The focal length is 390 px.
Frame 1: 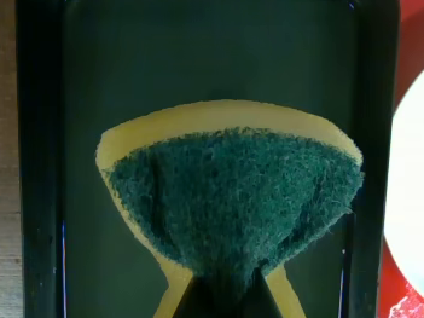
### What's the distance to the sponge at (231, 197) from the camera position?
~8.3 cm

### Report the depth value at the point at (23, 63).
~19.6 cm

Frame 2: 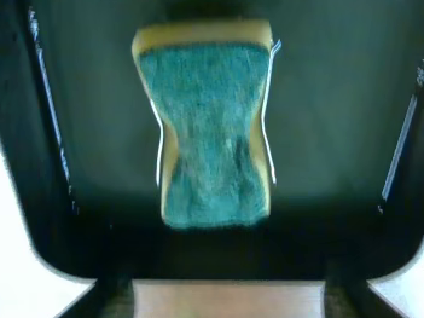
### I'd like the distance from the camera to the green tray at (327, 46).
~17.0 cm

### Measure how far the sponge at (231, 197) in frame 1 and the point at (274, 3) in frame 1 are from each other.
~17.4 cm

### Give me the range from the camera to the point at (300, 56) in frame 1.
~22.6 cm

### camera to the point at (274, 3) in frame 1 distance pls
~22.3 cm

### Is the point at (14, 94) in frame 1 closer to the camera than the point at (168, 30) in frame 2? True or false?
false

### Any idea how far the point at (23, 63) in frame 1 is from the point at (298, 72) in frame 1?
~14.7 cm

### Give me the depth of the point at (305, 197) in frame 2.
~21.8 cm

